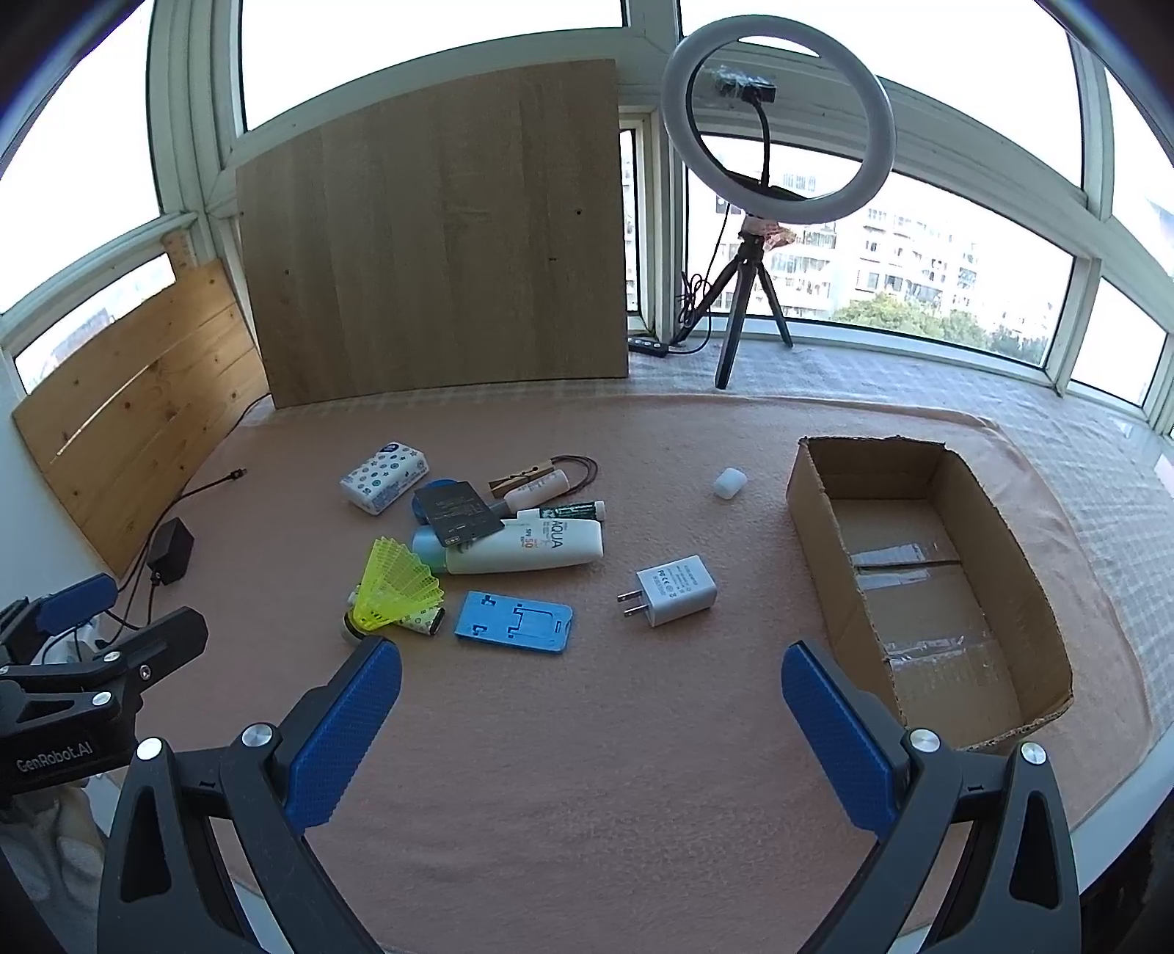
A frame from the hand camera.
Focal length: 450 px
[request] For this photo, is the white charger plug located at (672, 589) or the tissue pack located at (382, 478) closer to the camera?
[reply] Should be the white charger plug.
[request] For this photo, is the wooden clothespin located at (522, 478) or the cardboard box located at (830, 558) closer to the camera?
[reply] Should be the cardboard box.
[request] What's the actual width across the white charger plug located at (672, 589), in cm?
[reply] Best guess: 3.8cm.
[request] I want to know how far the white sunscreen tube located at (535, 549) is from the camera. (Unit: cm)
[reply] Its depth is about 32.0cm.
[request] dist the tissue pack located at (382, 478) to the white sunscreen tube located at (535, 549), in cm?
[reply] About 17.4cm.
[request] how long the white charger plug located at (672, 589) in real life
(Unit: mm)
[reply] 65mm.
